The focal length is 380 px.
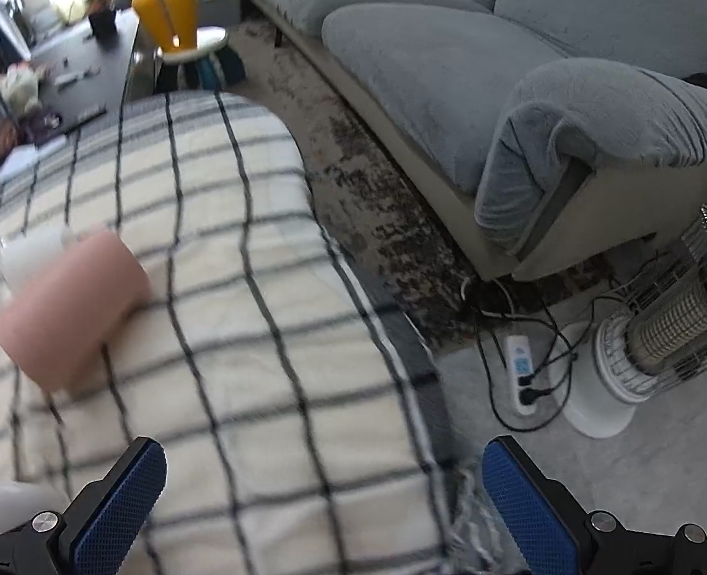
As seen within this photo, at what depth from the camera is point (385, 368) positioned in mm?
232

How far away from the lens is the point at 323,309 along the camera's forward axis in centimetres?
25.1

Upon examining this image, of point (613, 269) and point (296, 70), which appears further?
point (296, 70)

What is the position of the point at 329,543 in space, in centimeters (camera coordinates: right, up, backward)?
(-1.1, -14.0, -17.6)

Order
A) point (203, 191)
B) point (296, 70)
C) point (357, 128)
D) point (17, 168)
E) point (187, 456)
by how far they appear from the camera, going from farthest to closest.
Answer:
point (296, 70), point (357, 128), point (17, 168), point (203, 191), point (187, 456)

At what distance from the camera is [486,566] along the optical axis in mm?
163

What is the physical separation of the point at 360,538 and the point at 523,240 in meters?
0.459

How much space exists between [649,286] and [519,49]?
74.2 cm

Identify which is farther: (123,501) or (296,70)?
(296,70)

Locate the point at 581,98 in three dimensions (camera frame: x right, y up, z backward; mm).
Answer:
(226, 191, -295)

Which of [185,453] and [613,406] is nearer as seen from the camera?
[185,453]

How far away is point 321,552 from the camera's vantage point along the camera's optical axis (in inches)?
6.79

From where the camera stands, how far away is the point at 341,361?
0.765ft

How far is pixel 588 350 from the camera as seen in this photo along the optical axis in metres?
0.667

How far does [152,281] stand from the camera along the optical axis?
0.847 feet

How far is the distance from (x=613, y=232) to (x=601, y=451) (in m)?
0.471

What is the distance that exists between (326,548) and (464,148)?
54.4 centimetres

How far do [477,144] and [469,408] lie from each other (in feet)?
1.578

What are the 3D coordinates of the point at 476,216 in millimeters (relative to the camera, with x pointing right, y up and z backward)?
(186, 109, -551)

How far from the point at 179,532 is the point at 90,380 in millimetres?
123

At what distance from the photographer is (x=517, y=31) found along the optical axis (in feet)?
2.692

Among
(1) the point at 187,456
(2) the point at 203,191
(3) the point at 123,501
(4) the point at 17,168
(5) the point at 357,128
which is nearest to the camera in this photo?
(3) the point at 123,501

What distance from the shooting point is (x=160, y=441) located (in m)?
0.199
